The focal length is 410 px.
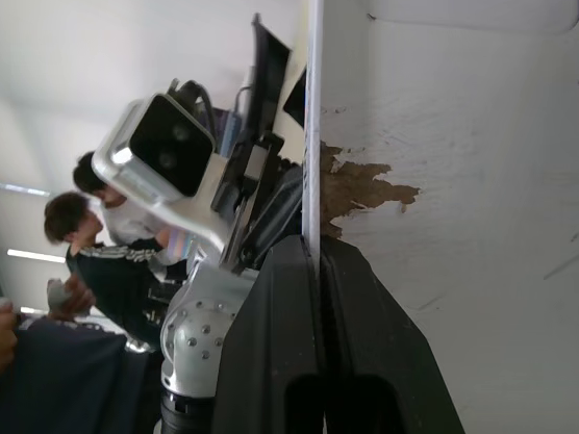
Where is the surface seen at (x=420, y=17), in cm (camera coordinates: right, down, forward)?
(4.1, -6.3, 12.9)

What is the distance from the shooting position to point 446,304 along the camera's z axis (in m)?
0.11

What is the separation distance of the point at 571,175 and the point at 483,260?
39 mm

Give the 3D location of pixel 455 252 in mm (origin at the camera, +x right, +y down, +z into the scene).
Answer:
(46, 10, 115)

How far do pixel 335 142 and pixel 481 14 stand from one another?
0.233 ft

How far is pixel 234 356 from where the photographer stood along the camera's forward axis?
0.204ft

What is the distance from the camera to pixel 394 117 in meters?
0.12

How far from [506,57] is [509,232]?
0.188 ft

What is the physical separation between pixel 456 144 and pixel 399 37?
0.122 ft

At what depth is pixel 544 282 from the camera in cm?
11.6

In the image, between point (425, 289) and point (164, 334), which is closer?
point (425, 289)

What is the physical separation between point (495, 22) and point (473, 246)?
75 millimetres

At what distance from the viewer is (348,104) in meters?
0.12

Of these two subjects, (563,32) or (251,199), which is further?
(251,199)

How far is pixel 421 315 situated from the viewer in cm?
11.1

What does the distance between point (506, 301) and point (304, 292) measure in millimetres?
72

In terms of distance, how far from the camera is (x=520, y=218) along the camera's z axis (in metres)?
0.12

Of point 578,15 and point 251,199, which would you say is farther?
point 251,199

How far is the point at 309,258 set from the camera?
0.265ft

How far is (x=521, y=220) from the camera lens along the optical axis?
0.12 meters

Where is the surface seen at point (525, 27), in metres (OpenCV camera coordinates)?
(0.077, -0.062, 0.135)
